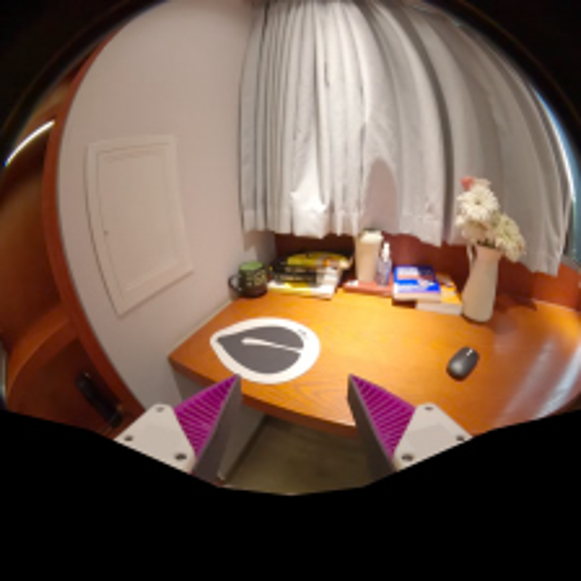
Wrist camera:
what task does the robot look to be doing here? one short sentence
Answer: It's not clear yet, but the open gripper is facing a desk, possibly about to move something on it.
How far apart, point to point, are the orange wooden desk at <390, 354> and the small dark mouse at <462, 361>? Roughly is fine.
Answer: roughly 17 centimetres
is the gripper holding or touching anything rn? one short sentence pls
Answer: No, the jaws are open and nothing is between them.
Please report the distance between the lens and the orange wooden desk at <390, 354>. Roughly is fine.
Answer: The camera is 45 centimetres from the orange wooden desk at <390, 354>.
Give an estimate of the distance between the white wall panel at <136, 221> and the point at <154, 123>. Roughly is fine.
Answer: My estimate is 23 centimetres.
how much further back is the point at <460, 307> compared to the white wall panel at <136, 221>
Roughly is fine.
Answer: 15 centimetres behind.
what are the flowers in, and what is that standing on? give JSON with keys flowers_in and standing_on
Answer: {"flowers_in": "white vase", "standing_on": "wooden desk"}
